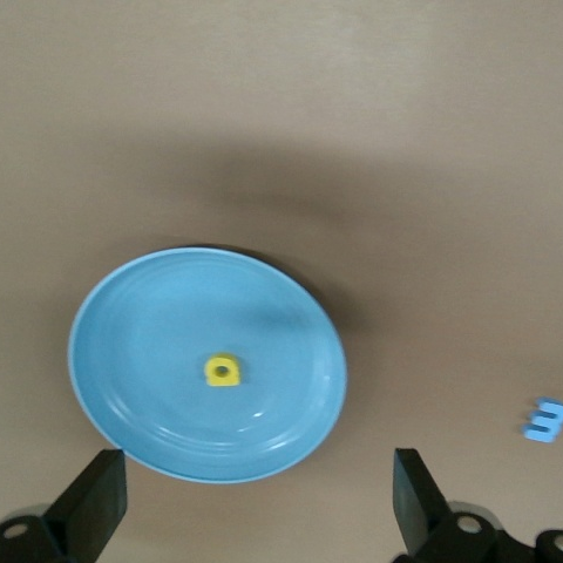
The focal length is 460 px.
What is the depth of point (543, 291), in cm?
31.9
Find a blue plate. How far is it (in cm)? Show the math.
Pixel: (175, 310)
Endpoints: (69, 365), (345, 365)
Apparent span = 345 - 69 = 276 px
True span ≈ 19.5 cm
Depth = focal length · true span / apparent span = 460 · 19.5 / 276 = 32.5 cm
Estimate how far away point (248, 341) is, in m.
0.34
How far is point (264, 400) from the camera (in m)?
0.35
